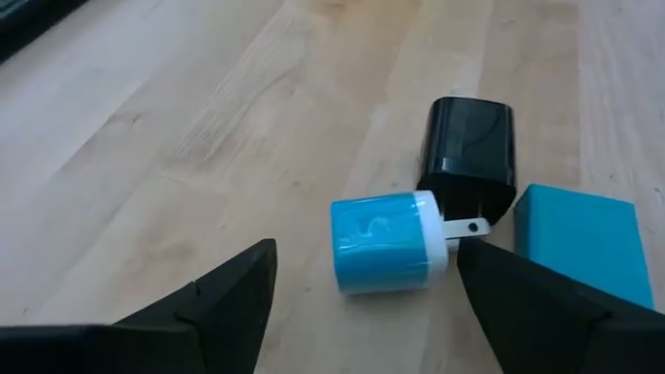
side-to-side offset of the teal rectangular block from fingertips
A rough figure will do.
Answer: right by 3 inches
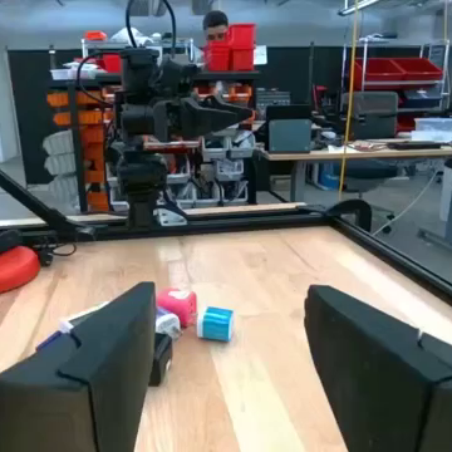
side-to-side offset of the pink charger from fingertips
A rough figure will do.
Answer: left by 1 inch
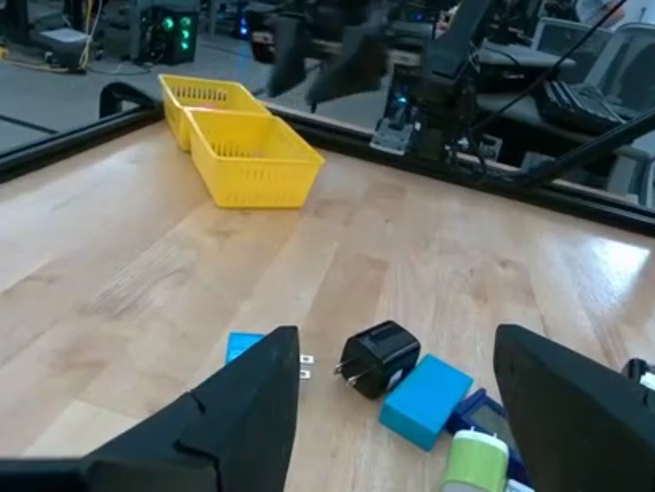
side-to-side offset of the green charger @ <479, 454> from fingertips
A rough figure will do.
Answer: right by 2 inches
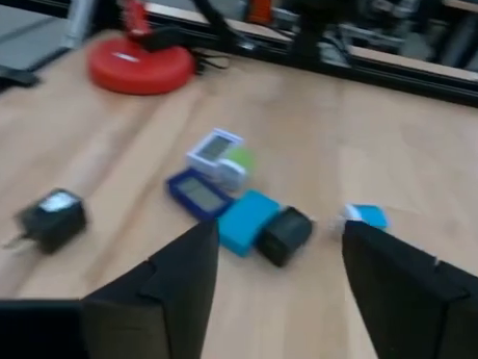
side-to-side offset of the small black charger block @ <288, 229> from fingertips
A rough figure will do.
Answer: right by 1 inch
